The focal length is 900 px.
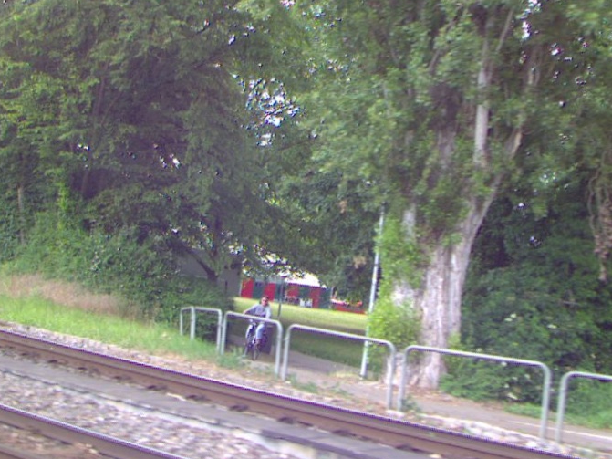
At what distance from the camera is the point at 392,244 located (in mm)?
15822

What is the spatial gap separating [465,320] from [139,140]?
15.6 meters

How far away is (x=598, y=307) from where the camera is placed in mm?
18834

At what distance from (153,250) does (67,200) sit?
297 centimetres

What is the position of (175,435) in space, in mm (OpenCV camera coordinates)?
(-1215, 1835, 8158)

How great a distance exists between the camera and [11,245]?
98.4 ft

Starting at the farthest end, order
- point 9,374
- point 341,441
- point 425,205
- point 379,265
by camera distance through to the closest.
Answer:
point 379,265 > point 425,205 > point 9,374 > point 341,441

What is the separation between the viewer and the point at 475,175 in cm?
1525

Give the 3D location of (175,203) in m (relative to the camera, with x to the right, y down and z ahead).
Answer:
(-3.86, -0.73, 26.36)

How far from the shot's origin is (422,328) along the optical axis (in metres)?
15.8

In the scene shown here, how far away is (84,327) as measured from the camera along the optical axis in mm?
17534

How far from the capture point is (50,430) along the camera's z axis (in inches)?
295

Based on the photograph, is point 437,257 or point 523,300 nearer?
point 437,257

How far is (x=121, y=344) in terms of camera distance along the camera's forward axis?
617 inches

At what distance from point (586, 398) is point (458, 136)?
17.0ft

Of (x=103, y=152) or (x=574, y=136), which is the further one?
(x=103, y=152)

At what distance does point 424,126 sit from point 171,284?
12.8m

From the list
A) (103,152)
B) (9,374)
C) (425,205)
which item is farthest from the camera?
(103,152)

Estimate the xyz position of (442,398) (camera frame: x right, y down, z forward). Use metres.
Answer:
(2.23, 2.70, 14.97)

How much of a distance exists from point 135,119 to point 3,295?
28.0 ft

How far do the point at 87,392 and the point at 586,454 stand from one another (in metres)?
5.95

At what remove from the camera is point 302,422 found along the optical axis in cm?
962
